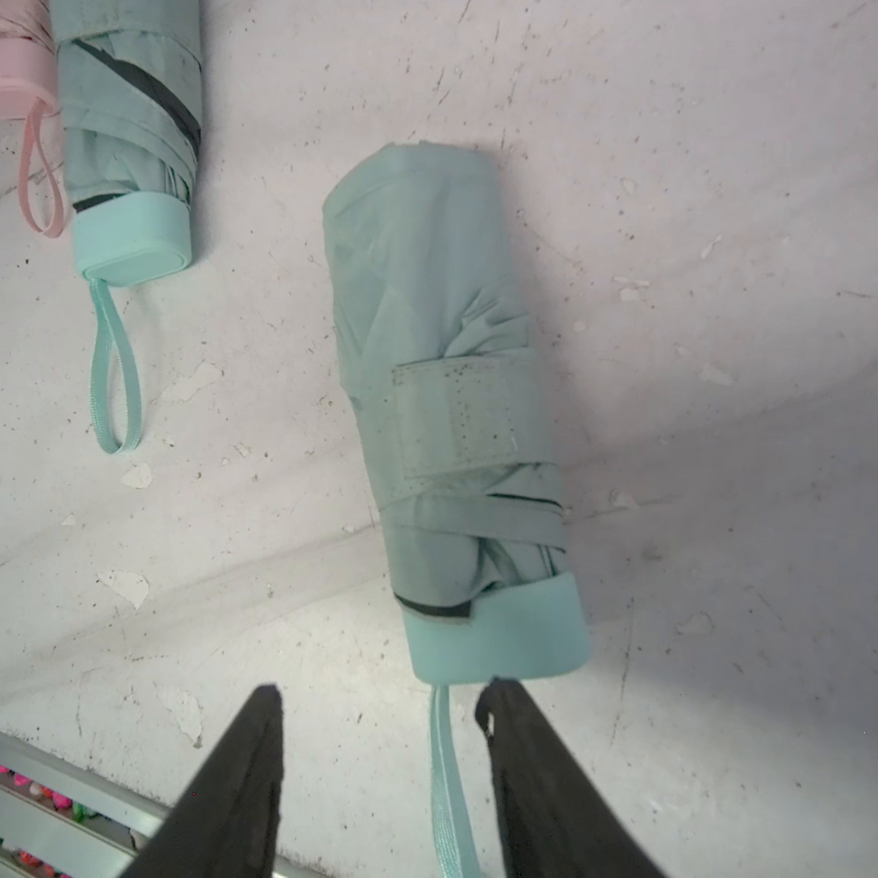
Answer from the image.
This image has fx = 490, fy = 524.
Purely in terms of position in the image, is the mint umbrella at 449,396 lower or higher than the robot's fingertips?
higher
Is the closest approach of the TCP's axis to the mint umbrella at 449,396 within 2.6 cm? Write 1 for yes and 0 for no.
0
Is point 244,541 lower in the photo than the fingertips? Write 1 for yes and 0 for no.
0
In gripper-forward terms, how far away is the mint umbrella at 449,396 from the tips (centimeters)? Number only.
7.4
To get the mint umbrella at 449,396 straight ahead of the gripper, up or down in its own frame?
up
